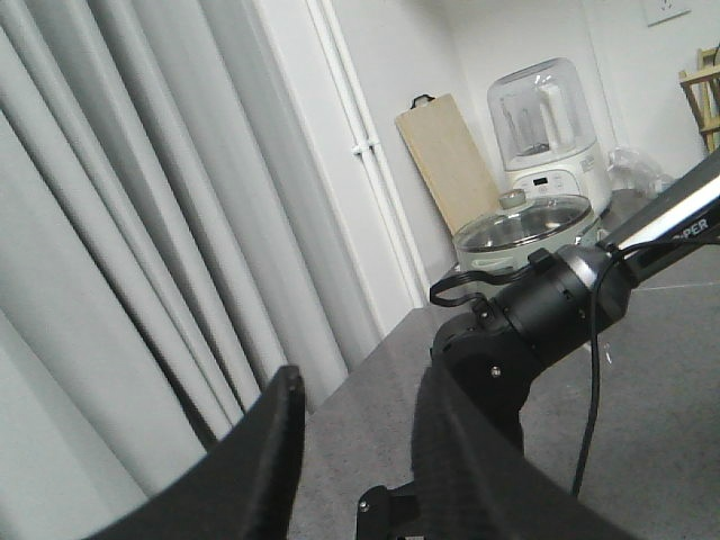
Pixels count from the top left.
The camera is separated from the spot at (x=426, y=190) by 1211 mm.
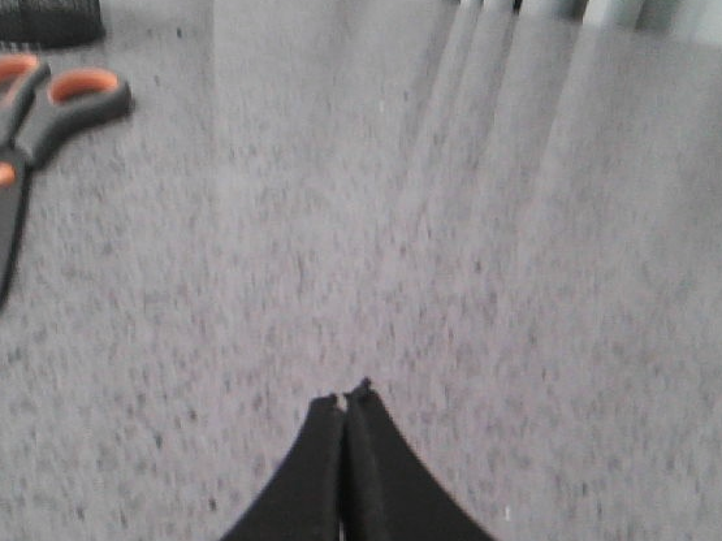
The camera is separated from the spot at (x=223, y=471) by 167 mm.
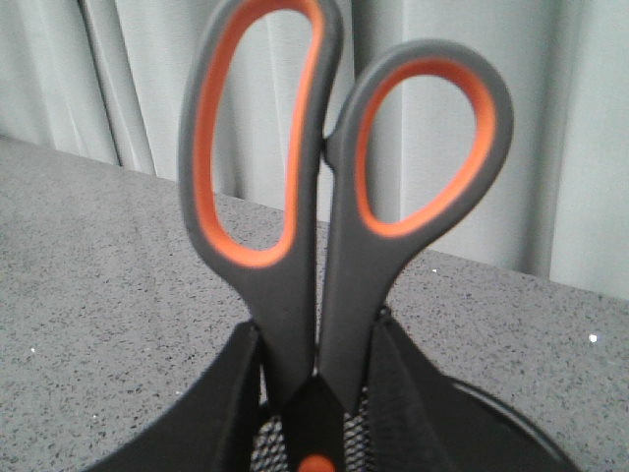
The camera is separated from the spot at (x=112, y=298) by 328 mm.
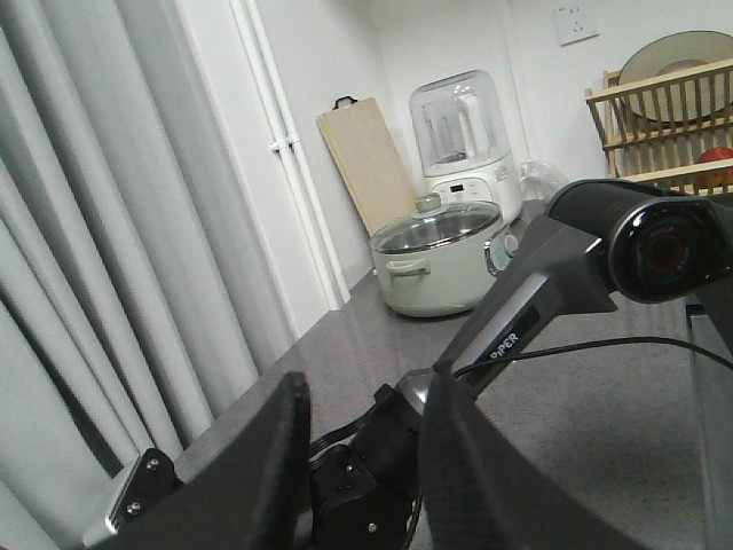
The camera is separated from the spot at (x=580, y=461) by 544 mm.
